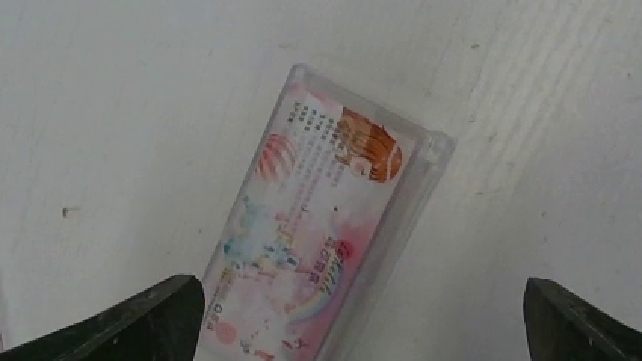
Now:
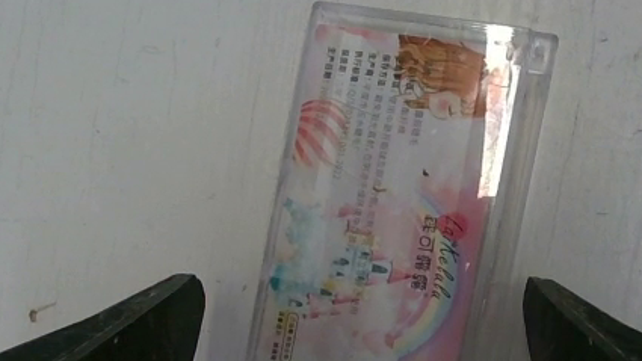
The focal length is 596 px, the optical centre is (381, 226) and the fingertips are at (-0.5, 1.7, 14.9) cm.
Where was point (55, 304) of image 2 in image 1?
[80, 208]
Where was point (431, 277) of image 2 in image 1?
[322, 277]
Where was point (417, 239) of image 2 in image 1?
[320, 250]
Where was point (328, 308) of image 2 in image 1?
[255, 276]
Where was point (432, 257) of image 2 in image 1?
[326, 265]
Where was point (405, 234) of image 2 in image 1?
[313, 245]
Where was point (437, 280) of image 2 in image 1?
[325, 281]
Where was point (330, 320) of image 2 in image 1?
[254, 284]
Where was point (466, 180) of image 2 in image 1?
[360, 222]
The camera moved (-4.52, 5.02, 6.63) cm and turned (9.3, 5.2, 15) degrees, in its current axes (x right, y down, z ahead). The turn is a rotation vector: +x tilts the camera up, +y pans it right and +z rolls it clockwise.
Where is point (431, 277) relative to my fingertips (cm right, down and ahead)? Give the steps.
Same point in image 1: (322, 277)
Lens distortion: small
With the camera's turn undone = (322, 277) rotated by (-9.3, -5.2, -15) degrees = (294, 398)
Parallax in x = 294 − 431 = -137 px
Pixels from centre = 294 − 381 = -87 px
Depth = (focal length × move right − pixels from centre × move ahead) / parallax = (596 × (-4.52) − (-87) × 6.63) / (-137) = (-2693.92 − (-576.81)) / (-137) = -2117.11 / (-137) = 15.5 cm
Right of the camera = (x − centre x) × depth / focal length = (431 − 381) × 15.5 / 596 = 1.3 cm
Down from the camera = (y − centre y) × depth / focal length = (277 − 226) × 15.5 / 596 = 1.3 cm
Offset = (right, down, depth) − fingertips = (1.3, 1.3, 15.5) − (-0.5, 1.7, 14.9) = (1.8, -0.4, 0.6) cm
Would closing now pinch that exact spot? maybe
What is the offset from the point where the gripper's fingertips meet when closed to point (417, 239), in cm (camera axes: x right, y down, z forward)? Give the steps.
Same point in image 1: (320, 250)
Lens distortion: small
With the camera's turn undone = (320, 250) rotated by (-9.3, -5.2, -15) degrees = (285, 371)
Parallax in x = 285 − 417 = -132 px
Pixels from centre = 285 − 381 = -96 px
Depth = (focal length × move right − pixels from centre × move ahead) / parallax = (596 × (-4.52) − (-96) × 6.63) / (-132) = (-2693.92 − (-636.48)) / (-132) = -2057.44 / (-132) = 15.6 cm
Right of the camera = (x − centre x) × depth / focal length = (417 − 381) × 15.6 / 596 = 0.9 cm
Down from the camera = (y − centre y) × depth / focal length = (239 − 226) × 15.6 / 596 = 0.3 cm
Offset = (right, down, depth) − fingertips = (0.9, 0.3, 15.6) − (-0.5, 1.7, 14.9) = (1.4, -1.4, 0.7) cm
Would closing now pinch that exact spot? maybe
